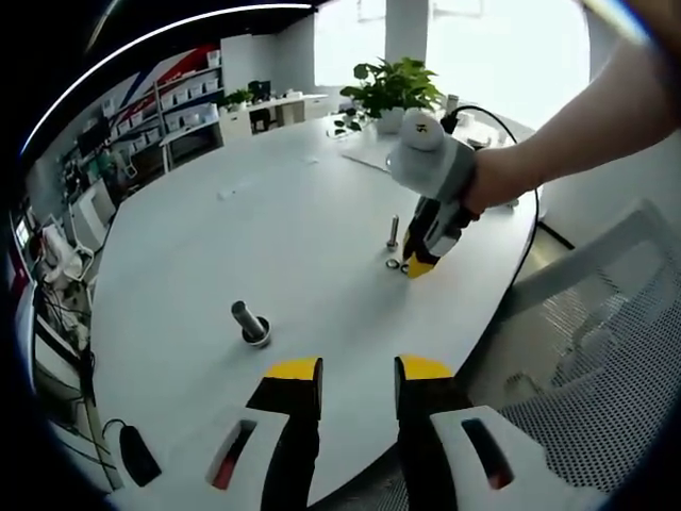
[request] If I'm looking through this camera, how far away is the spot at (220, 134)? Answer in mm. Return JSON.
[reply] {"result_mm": 2181}
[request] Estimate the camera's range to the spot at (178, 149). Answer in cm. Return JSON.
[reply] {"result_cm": 343.2}
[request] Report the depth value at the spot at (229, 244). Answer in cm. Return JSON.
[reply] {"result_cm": 36.2}
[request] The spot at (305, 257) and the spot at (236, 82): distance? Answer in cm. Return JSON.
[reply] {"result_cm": 567.0}
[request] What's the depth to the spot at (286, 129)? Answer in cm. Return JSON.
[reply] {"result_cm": 96.2}
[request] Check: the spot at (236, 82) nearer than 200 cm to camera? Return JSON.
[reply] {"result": false}
